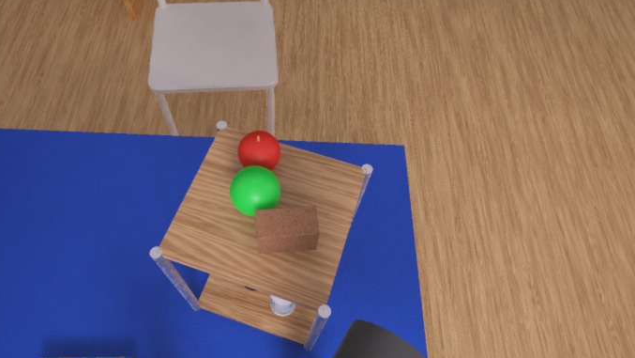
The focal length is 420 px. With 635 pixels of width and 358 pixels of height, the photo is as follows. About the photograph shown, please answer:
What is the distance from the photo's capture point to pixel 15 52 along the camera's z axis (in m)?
2.002

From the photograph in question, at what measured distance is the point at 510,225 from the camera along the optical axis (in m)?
1.759

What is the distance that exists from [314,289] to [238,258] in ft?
0.347

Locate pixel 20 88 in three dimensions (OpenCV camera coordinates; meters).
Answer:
(-1.388, -0.420, 1.896)

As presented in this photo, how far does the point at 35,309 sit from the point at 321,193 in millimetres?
627

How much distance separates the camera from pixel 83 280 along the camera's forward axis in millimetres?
811

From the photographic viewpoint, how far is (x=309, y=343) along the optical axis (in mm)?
704

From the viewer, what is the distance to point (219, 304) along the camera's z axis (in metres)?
0.800

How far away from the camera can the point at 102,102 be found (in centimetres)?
189.5

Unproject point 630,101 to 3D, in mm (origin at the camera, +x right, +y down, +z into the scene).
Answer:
(1499, -365, 2148)

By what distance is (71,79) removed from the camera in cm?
194.7

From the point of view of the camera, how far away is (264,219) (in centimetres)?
50.8

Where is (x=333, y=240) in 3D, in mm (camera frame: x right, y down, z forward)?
(20, 82, 563)

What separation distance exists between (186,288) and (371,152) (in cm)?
54.5

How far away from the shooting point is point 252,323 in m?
0.788
